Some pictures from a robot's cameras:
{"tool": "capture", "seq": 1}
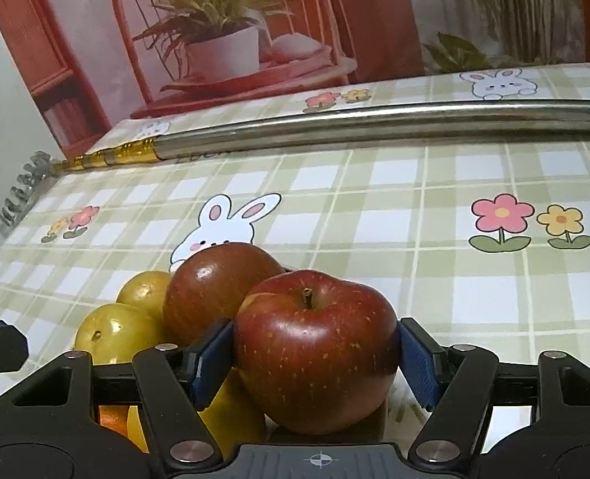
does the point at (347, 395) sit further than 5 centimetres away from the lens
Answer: yes
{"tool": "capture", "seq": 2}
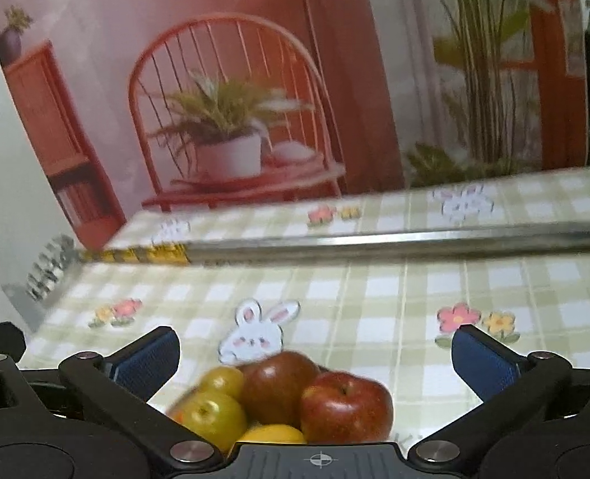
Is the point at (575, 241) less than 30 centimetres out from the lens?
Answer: no
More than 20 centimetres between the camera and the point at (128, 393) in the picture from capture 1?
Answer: no
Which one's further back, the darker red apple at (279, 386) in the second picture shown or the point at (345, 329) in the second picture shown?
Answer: The point at (345, 329) in the second picture shown.
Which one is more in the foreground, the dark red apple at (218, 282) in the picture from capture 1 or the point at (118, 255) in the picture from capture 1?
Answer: The dark red apple at (218, 282) in the picture from capture 1 is nearer.
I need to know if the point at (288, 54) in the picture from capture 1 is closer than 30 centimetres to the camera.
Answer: no
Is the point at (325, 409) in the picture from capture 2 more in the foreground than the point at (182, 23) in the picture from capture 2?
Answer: yes
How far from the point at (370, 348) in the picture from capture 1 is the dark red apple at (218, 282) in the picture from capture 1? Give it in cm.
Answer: 9 centimetres or so.
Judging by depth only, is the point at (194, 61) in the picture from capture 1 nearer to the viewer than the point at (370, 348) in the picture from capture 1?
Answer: no
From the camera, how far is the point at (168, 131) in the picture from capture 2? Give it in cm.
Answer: It's roughly 82 centimetres from the lens.
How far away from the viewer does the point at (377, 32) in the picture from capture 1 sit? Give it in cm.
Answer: I'd estimate 61 centimetres.
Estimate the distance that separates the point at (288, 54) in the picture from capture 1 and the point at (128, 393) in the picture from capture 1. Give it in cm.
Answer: About 68 centimetres apart.
